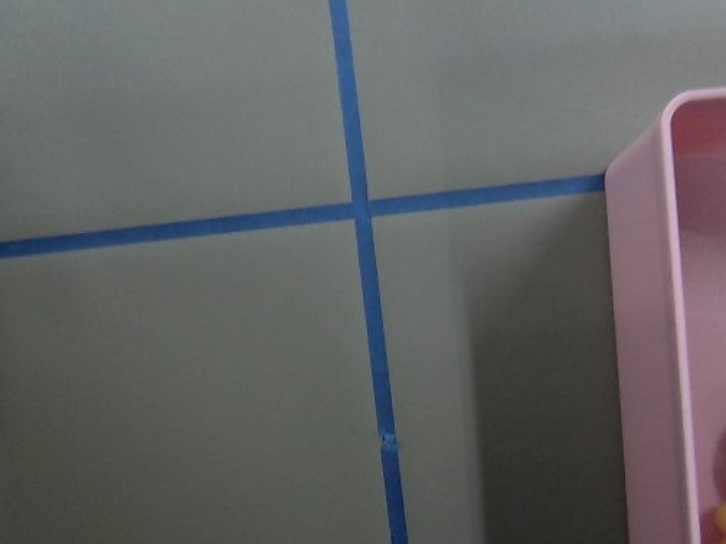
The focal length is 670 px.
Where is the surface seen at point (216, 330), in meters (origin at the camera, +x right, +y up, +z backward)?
(-0.084, -0.034, -0.387)

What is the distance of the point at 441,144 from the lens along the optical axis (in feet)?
1.265

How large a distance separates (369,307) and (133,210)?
14.7 centimetres

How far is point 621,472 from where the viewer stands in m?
0.378

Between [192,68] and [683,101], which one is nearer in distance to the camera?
[683,101]

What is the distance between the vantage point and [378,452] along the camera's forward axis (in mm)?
383

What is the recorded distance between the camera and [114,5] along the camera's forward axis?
1.288ft

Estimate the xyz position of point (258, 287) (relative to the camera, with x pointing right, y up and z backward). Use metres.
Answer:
(-0.060, -0.009, -0.387)

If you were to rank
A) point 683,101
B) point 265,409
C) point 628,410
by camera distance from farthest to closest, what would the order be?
point 265,409
point 628,410
point 683,101

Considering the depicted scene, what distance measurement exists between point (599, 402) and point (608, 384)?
11mm

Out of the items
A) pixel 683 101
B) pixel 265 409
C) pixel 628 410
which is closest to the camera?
pixel 683 101

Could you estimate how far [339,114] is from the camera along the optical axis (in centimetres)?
38.8

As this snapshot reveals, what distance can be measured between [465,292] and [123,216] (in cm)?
20.2

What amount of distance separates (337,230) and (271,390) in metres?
0.100

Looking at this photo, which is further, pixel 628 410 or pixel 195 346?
pixel 195 346

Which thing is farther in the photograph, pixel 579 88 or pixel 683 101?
pixel 579 88

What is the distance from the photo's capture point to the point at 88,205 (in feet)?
1.281

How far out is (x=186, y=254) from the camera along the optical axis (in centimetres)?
38.8

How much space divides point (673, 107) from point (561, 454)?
0.200m

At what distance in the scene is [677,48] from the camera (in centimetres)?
38.3

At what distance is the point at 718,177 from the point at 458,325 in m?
0.167

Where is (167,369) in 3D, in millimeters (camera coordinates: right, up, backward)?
(-113, -56, -387)

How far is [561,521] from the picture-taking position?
379mm
